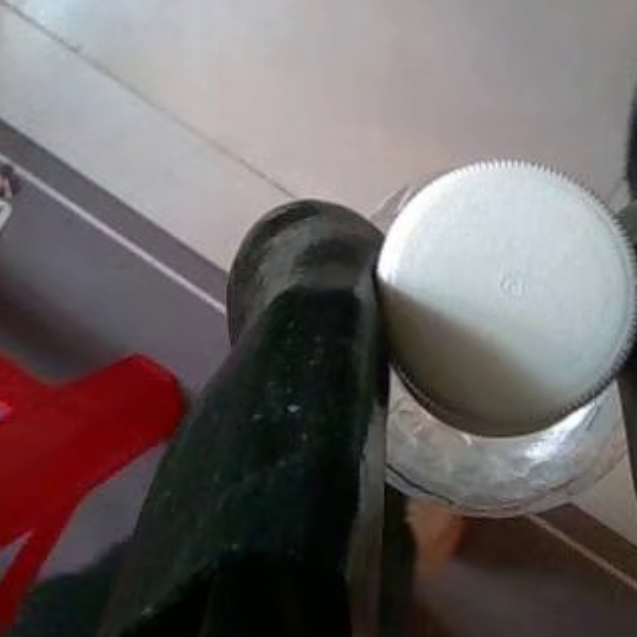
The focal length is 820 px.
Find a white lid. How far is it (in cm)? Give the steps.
Location: (506, 265)
Endpoints: (478, 164), (543, 425)
Apparent size = √((543 - 478)² + (425 - 164)²) = 269 px
Actual size ≈ 2.7 cm
Depth = focal length · actual size / apparent size = 820 · 2.7 / 269 = 8.2 cm
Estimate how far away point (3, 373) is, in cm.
63.6
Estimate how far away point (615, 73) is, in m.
0.623
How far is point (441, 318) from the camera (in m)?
0.081
